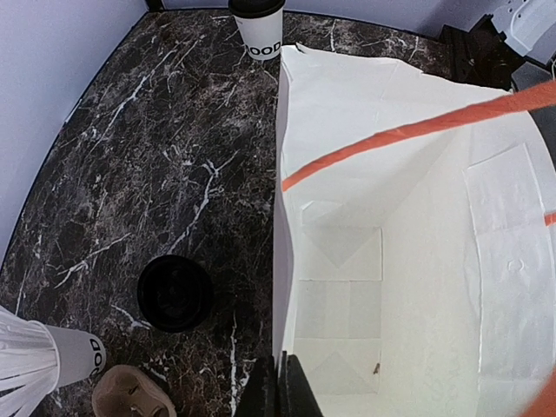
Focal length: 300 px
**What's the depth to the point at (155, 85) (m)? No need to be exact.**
0.49 m

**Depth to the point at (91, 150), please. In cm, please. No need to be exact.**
46 cm

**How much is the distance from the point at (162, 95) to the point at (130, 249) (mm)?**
276 mm

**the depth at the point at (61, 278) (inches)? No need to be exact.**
15 in

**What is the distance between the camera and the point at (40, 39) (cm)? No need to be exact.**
39 cm

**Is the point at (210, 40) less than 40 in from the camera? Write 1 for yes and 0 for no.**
1

